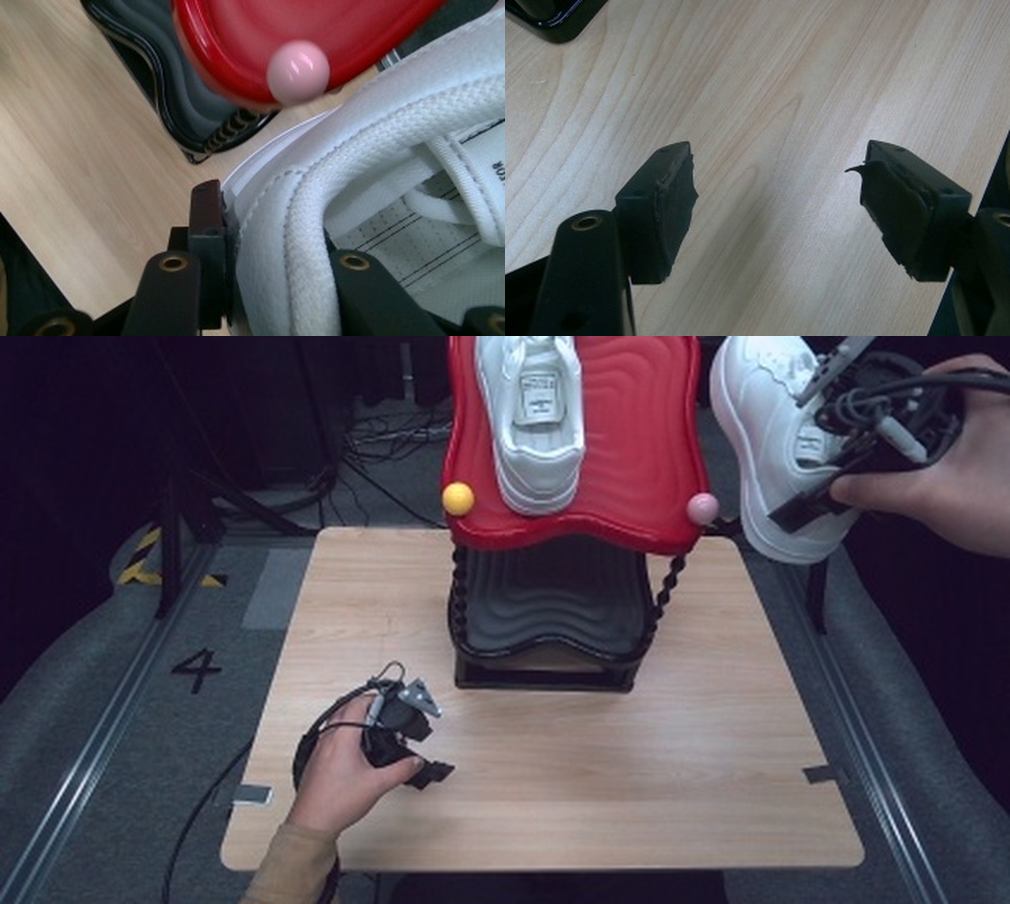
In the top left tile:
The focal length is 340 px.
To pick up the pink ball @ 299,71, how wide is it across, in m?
0.030 m.
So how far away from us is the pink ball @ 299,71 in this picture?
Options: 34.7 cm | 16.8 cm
16.8 cm
